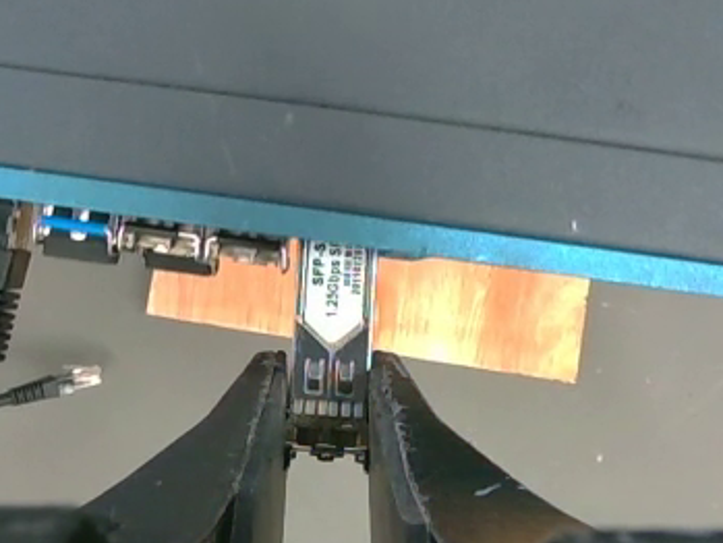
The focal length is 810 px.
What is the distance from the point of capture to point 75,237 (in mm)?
134

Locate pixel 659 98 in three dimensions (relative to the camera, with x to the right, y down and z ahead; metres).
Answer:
(0.046, -0.026, 0.126)

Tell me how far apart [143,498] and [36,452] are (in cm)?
36.6

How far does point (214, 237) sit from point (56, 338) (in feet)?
1.03

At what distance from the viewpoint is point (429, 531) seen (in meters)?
0.07

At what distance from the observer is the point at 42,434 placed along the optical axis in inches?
16.11

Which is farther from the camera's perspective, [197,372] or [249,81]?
[197,372]

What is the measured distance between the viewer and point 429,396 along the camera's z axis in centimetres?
42.3

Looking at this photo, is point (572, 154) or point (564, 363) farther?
point (564, 363)

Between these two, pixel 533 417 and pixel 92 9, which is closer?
pixel 92 9

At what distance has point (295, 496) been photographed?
41.6cm

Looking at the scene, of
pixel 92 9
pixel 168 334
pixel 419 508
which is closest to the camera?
pixel 419 508

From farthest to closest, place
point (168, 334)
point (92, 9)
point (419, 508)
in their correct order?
point (168, 334) → point (92, 9) → point (419, 508)

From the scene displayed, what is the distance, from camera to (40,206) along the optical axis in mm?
134

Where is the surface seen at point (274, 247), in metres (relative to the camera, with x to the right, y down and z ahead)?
(-0.014, -0.004, 0.133)

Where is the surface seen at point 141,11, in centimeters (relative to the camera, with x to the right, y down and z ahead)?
(-3.4, -4.0, 12.4)

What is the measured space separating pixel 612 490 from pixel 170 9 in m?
0.38

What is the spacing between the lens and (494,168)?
0.409 feet

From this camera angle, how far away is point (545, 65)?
0.411 feet

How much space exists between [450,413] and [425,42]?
1.051 ft

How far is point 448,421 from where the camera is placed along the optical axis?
42.4 cm

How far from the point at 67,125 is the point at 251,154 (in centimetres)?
2.9
